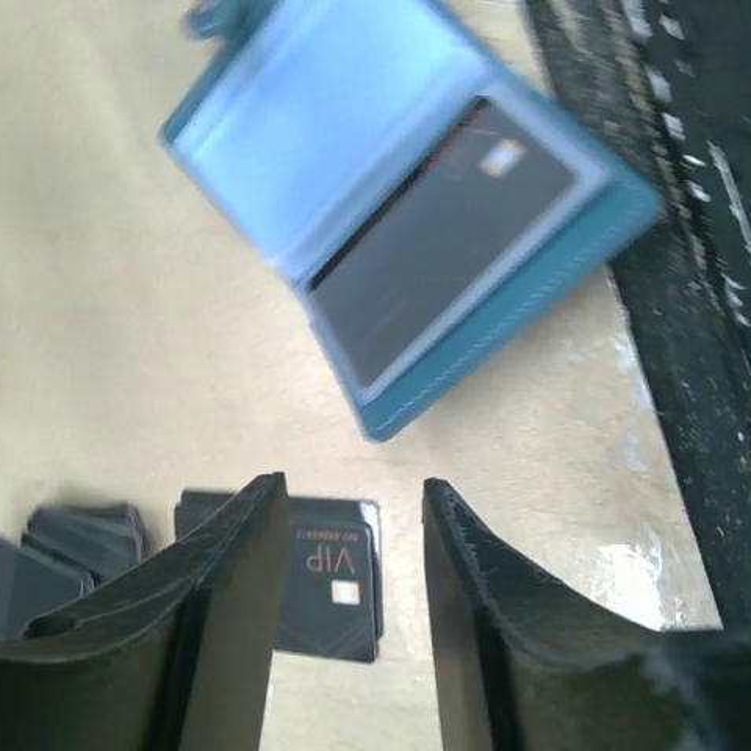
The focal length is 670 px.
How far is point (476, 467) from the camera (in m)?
0.23
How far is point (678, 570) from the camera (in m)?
0.21
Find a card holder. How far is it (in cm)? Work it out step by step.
Pixel: (429, 202)
Edge pixels: (260, 249), (497, 58)
Span in pixels = sqrt((497 - 260)^2 + (249 - 58)^2) = 304 px
Actual span: about 10.0 cm
Distance = focal length * actual span / span in pixels = 670 * 10.0 / 304 = 22.0 cm
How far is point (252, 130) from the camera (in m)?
0.24
